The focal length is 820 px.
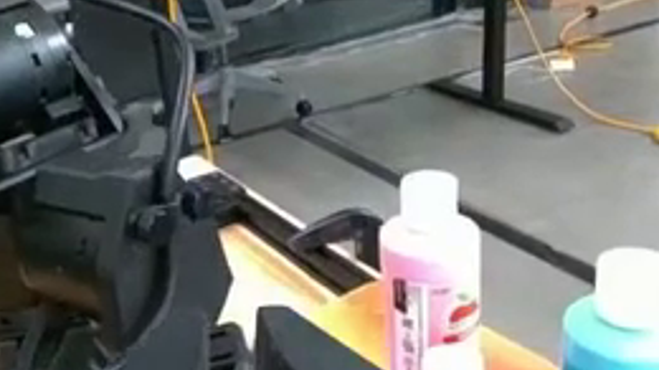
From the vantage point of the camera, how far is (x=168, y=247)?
31.1 cm

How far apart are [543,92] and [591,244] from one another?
1.206 metres

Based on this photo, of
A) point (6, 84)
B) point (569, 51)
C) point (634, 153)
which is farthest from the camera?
point (569, 51)

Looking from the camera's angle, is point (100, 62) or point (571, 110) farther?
point (100, 62)

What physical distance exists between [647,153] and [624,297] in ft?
8.872

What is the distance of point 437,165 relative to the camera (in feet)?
9.549

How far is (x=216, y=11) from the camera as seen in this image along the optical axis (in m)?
3.108

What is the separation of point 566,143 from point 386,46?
4.756ft

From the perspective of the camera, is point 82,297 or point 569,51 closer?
point 82,297

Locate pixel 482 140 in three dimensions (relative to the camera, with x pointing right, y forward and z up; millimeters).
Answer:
(524, 3095, 157)

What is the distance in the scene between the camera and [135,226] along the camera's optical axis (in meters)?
0.298

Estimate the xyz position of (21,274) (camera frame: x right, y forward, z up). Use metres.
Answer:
(-0.129, 0.329, -0.038)

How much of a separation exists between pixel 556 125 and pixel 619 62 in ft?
2.594

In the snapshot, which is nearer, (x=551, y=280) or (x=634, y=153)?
(x=551, y=280)

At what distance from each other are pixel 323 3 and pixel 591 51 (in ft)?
3.958

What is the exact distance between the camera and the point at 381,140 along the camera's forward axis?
10.261 feet

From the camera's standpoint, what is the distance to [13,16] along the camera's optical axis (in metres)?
0.341

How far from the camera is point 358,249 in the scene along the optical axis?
68.1 cm

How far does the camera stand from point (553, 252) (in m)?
2.341

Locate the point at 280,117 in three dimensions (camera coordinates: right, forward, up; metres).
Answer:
(-0.214, 3.399, 0.275)

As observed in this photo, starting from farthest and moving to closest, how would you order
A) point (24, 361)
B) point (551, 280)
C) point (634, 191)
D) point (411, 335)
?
point (634, 191)
point (551, 280)
point (411, 335)
point (24, 361)

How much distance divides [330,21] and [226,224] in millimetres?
3448

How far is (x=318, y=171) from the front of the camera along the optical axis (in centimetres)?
292.2
